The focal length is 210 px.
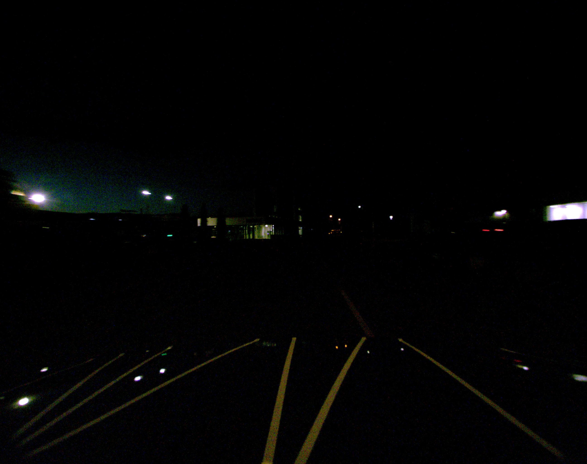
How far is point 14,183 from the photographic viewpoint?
16.1 m

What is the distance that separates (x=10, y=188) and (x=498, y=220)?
5547cm

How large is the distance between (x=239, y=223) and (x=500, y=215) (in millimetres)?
45017

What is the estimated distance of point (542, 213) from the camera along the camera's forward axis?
75.5ft

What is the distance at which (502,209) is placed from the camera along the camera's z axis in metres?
39.1

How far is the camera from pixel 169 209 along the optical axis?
117 feet

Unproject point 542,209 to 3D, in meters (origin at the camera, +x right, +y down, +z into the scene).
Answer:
(27.64, -2.74, 23.02)

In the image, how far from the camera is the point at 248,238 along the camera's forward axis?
45300 mm

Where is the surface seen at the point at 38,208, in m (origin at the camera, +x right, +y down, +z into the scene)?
(-46.89, -4.73, 37.68)

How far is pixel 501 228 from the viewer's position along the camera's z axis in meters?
16.8

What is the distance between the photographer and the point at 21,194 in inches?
626

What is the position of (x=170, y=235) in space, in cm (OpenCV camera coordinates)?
(-1271, 10, 2117)

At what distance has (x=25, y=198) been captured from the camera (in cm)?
1620

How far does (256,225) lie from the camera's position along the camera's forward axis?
4706cm
